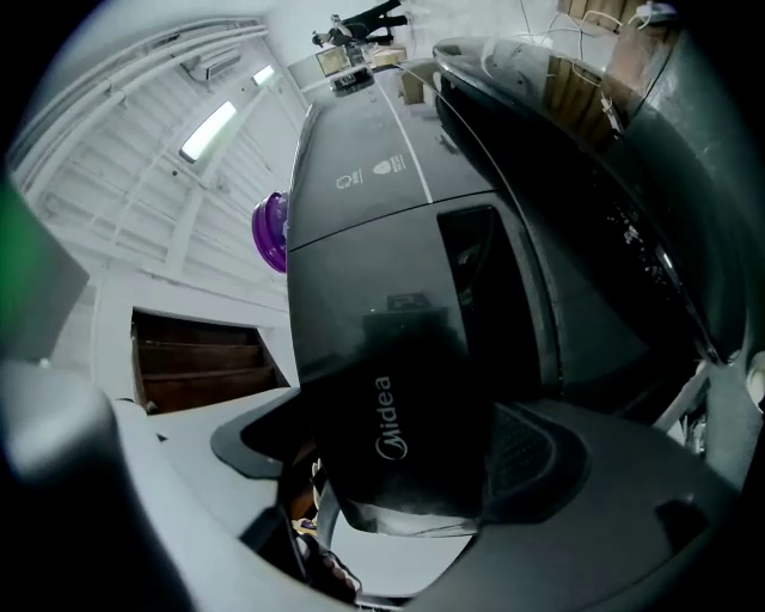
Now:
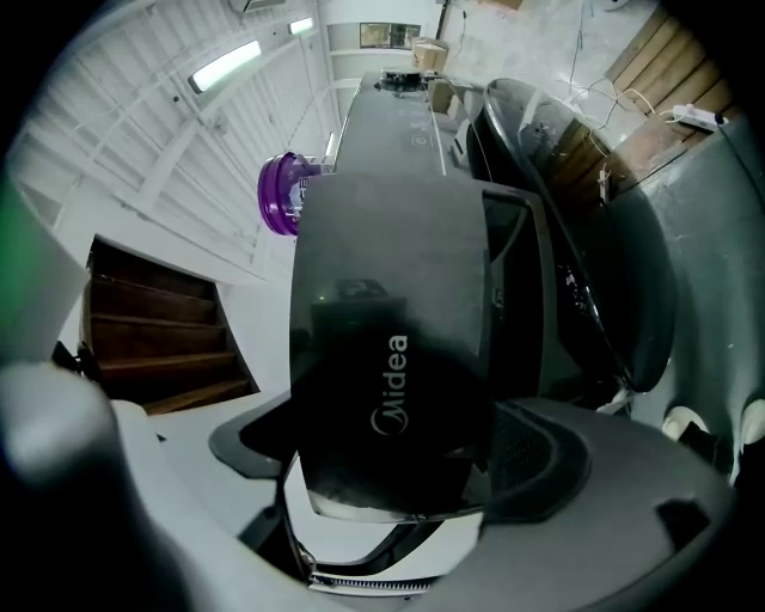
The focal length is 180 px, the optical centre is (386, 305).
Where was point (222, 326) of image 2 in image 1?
[271, 367]
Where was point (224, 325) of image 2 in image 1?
[272, 365]
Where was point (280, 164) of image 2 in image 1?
[267, 206]
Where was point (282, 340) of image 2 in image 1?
hidden
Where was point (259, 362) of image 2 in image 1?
hidden
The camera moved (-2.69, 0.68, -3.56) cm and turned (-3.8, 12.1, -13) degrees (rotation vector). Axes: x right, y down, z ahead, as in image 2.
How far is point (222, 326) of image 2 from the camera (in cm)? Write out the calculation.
In image 1: (271, 367)
Lens distortion: too large to triangulate
Estimated depth ≈ 135.1 cm
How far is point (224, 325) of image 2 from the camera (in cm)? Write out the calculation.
In image 1: (272, 365)
Lens distortion: too large to triangulate
Estimated depth ≈ 137.9 cm
